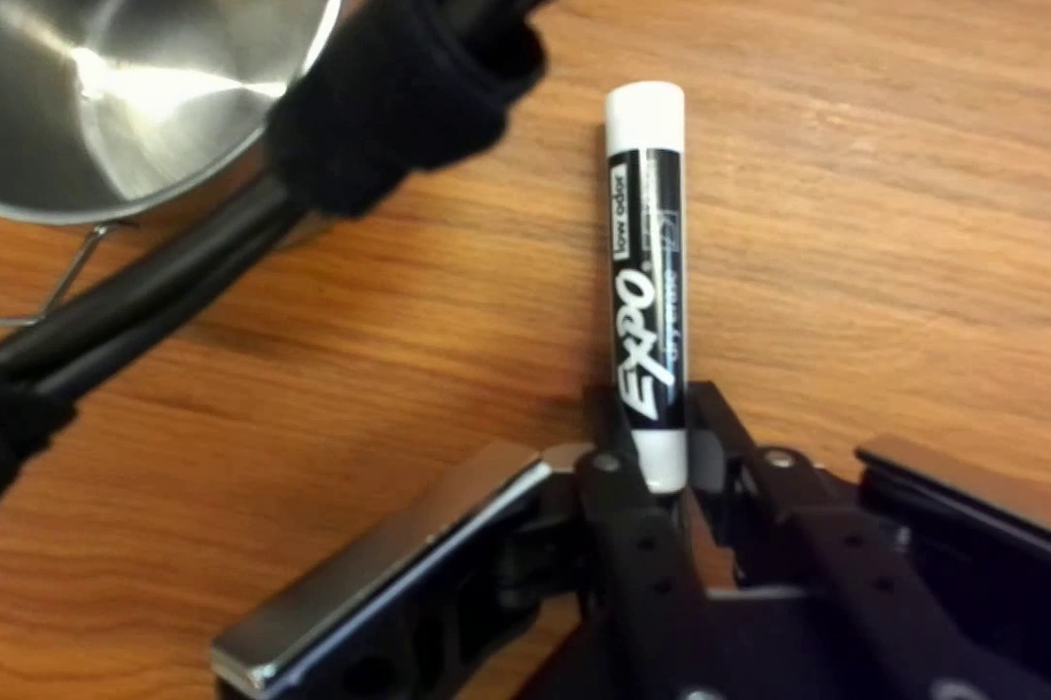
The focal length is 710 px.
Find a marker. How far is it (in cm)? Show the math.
Location: (646, 103)
Endpoints: (612, 288), (685, 288)
Size in the image = 685 - 612 = 73 px
Real size ~ 1.7 cm
Distance from the camera = focal length * real size / size in the image = 710 * 1.7 / 73 = 16.5 cm
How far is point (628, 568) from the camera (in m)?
0.092
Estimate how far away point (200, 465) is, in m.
0.201
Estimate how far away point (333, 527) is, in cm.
19.9
